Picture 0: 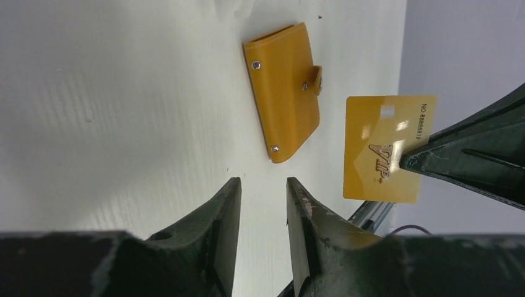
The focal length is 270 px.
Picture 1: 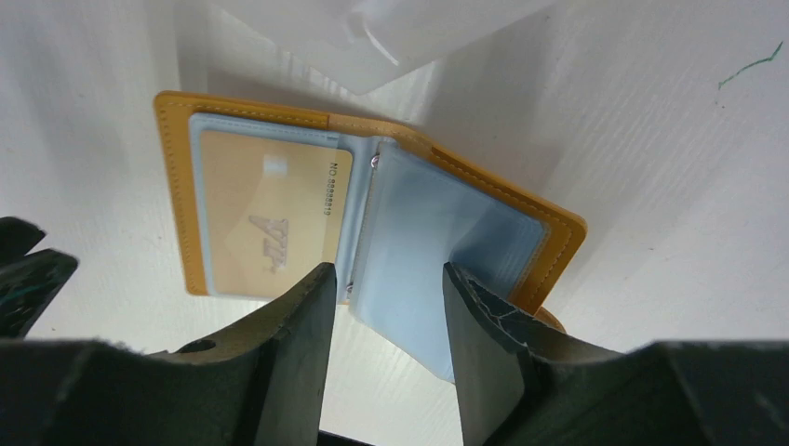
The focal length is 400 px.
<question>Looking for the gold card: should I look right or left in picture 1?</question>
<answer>left</answer>
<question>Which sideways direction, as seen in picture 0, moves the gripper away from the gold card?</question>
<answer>left</answer>
